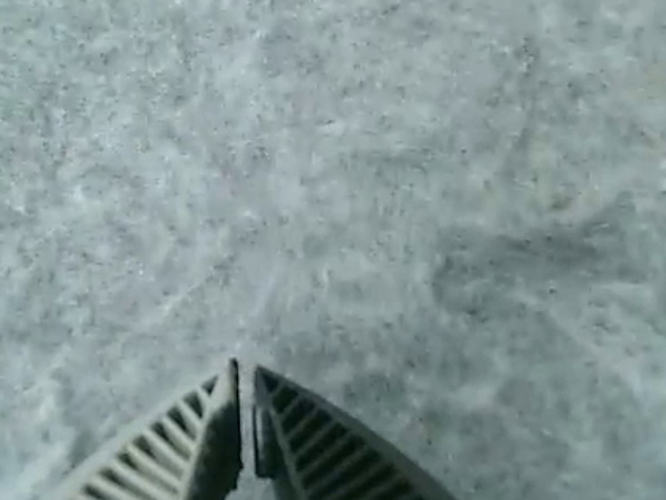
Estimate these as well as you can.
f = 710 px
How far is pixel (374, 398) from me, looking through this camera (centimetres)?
~14.9 cm

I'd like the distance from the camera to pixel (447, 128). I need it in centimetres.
~17.0 cm

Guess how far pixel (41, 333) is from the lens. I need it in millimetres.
~155 mm

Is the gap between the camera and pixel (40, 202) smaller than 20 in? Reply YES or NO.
YES

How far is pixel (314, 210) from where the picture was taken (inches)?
~6.4 in

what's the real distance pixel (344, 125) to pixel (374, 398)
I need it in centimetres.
~6.4 cm

